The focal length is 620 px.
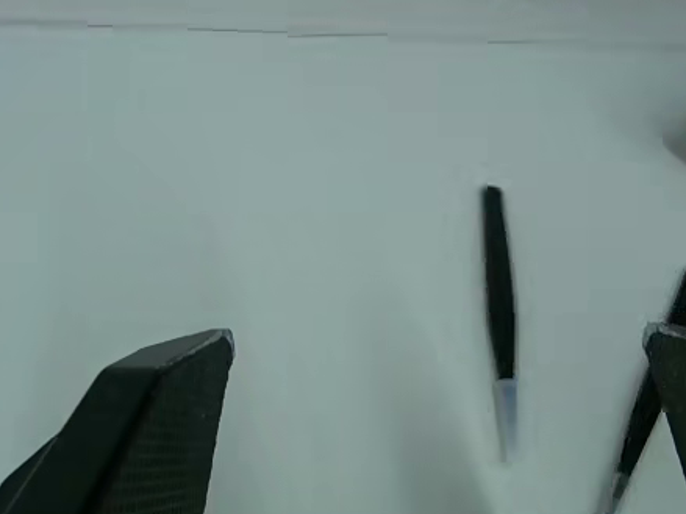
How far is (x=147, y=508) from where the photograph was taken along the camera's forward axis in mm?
68

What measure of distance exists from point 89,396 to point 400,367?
117 millimetres

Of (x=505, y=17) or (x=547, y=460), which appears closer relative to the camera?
(x=547, y=460)

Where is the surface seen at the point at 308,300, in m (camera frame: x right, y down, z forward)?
(-0.010, 0.014, 0.193)

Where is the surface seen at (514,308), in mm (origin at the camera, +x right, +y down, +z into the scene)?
(57, 17, 199)

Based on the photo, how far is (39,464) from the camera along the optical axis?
0.207 ft

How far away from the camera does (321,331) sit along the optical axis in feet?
0.61

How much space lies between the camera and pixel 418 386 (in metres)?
0.17

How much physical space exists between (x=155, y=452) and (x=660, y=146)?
0.922ft

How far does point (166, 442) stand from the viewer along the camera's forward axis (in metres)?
0.07

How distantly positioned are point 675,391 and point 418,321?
0.350ft

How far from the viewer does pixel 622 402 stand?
17.6cm

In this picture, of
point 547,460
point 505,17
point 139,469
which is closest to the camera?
point 139,469

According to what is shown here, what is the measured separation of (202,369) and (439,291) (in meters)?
0.12

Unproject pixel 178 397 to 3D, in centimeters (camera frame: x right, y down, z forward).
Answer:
(-2.1, 1.8, 7.8)

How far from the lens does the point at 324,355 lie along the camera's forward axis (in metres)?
0.18

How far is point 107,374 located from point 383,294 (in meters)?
0.13

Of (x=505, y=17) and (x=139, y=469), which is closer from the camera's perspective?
(x=139, y=469)

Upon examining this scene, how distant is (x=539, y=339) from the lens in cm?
19.1

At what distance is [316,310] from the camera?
191 mm

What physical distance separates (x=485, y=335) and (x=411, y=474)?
5.4 centimetres

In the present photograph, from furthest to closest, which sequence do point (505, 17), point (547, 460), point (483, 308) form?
point (505, 17)
point (483, 308)
point (547, 460)
